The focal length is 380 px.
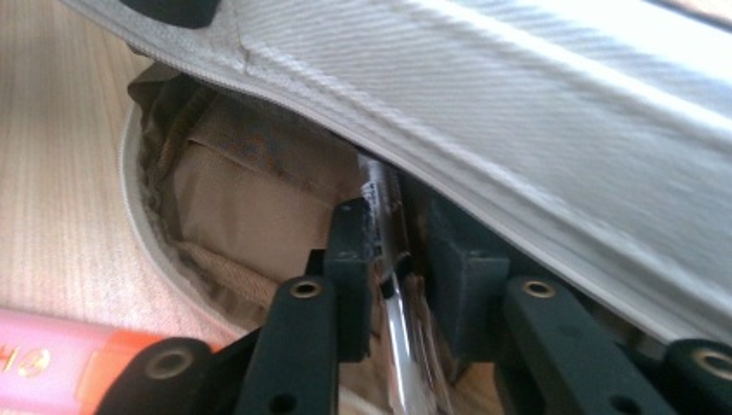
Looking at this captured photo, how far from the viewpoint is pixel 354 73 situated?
6.4 cm

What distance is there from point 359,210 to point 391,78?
0.036 meters

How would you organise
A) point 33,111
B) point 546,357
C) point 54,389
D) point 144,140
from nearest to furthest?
point 546,357, point 54,389, point 144,140, point 33,111

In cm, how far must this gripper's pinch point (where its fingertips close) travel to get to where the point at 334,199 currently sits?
2.5

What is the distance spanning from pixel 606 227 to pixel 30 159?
0.188 meters

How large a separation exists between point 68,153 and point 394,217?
133 millimetres

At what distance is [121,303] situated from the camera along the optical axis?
122 mm

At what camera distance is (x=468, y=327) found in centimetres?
6.9

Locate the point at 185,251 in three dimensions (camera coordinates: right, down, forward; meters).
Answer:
(-0.057, 0.014, 0.119)

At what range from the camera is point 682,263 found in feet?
0.165

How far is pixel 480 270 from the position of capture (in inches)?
2.68

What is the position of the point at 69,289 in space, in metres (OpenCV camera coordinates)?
(-0.098, 0.027, 0.124)

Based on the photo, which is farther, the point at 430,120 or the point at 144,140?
the point at 144,140

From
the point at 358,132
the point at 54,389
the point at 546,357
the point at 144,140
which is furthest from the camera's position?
the point at 144,140

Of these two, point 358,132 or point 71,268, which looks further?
point 71,268

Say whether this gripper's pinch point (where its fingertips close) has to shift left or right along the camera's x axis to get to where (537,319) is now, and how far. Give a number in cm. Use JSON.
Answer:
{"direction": "right", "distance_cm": 1.7}

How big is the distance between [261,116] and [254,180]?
2.4 centimetres

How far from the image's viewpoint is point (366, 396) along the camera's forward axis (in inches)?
3.70

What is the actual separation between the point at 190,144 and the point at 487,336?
0.116m

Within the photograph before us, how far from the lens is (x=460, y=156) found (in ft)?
0.197

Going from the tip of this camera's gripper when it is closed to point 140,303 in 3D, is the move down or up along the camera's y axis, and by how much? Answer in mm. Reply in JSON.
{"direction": "down", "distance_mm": 25}

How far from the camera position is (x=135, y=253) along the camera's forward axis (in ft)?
0.420

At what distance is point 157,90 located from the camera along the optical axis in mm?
126

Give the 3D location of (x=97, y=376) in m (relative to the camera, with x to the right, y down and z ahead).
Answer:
(-0.073, 0.046, 0.102)

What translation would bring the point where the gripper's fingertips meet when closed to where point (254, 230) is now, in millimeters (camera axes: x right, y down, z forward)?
(-45, 1, 11)
